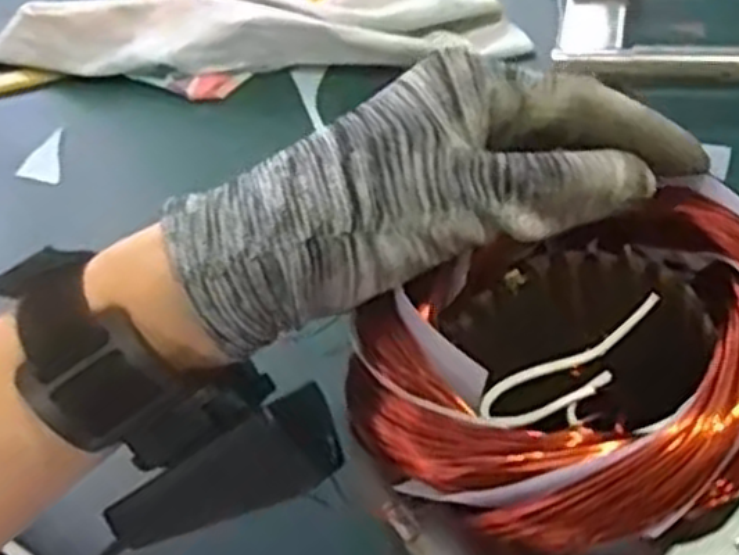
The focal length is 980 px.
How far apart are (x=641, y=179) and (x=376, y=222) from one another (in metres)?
0.080

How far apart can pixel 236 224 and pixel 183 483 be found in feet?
0.321

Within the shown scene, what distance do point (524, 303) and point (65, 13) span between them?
415mm

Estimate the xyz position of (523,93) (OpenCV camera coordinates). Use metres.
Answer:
(0.046, -0.056, 0.292)

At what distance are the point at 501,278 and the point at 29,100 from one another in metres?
0.430

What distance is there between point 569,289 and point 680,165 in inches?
2.77

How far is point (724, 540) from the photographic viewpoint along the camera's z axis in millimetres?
271

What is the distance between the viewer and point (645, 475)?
0.246 metres

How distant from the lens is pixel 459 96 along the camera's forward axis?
289 millimetres

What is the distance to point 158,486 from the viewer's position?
1.093 ft

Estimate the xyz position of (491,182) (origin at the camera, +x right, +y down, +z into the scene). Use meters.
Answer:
(0.035, -0.027, 0.276)

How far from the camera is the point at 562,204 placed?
0.914 ft

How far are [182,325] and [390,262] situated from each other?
0.198 feet

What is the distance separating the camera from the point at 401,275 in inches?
11.23

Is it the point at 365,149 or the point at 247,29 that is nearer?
the point at 365,149

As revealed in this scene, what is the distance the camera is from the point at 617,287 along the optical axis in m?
0.341

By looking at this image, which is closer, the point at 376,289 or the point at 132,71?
the point at 376,289

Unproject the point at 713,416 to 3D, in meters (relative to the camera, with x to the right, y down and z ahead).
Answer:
(0.091, 0.037, 0.251)

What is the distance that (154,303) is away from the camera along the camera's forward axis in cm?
29.0

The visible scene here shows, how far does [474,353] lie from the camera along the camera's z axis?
343 mm
